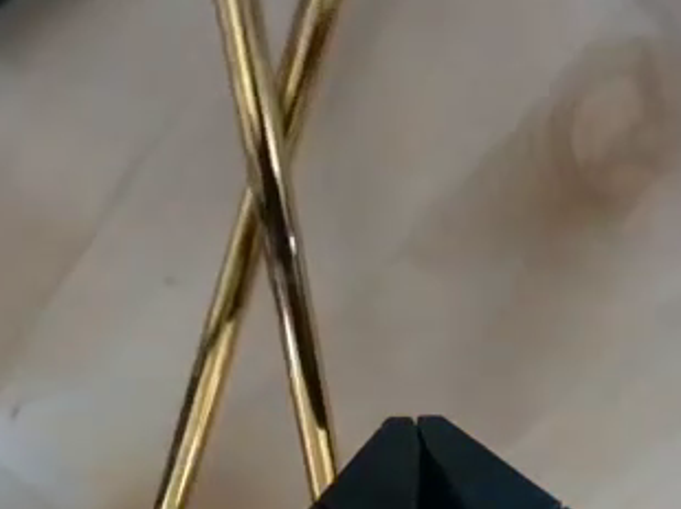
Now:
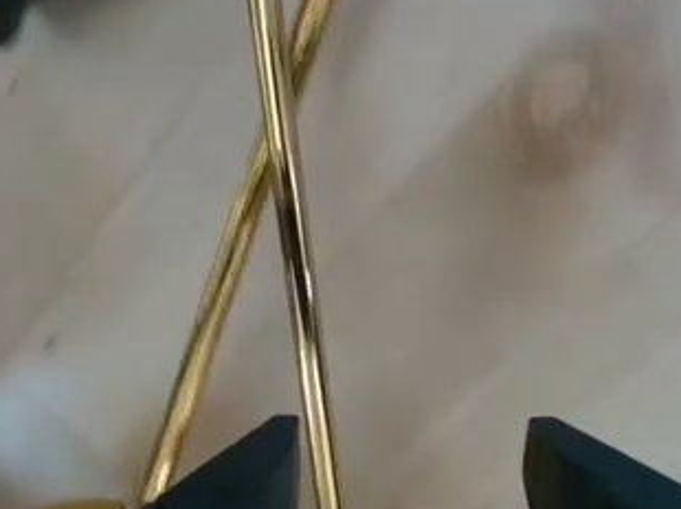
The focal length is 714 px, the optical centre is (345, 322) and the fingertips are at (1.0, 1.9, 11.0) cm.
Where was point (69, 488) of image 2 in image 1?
out of view
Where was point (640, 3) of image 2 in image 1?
out of view
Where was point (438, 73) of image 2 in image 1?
[459, 103]
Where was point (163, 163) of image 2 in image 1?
[133, 207]
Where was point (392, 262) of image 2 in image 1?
[408, 318]
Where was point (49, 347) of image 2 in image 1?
[15, 416]
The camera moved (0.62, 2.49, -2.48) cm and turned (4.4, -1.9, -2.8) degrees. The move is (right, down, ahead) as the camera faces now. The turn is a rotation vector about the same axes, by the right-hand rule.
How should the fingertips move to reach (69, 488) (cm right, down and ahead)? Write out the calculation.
Match in image 1: out of view, so can't triangulate
Depth ≈ 21.0 cm
Right of the camera = (x - centre x) * depth / focal length = (69 - 345) * 21.0 / 714 = -8.1 cm
Down from the camera = (y - centre y) * depth / focal length = (488 - 322) * 21.0 / 714 = 4.9 cm
From the fingertips = (right, down, depth) - fingertips = (-8.1, 4.9, 21.0) - (1.0, 1.9, 11.0) = (-9.1, 3.0, 10.0) cm
Between the fingers? no
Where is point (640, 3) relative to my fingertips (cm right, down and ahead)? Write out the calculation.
Match in image 1: out of view, so can't triangulate
Depth ≈ 14.0 cm
Right of the camera = (x - centre x) * depth / focal length = (640 - 345) * 14.0 / 714 = 5.8 cm
Down from the camera = (y - centre y) * depth / focal length = (3 - 322) * 14.0 / 714 = -6.3 cm
From the fingertips = (right, down, depth) - fingertips = (5.8, -6.3, 14.0) - (1.0, 1.9, 11.0) = (4.8, -8.2, 3.0) cm
Between the fingers? no
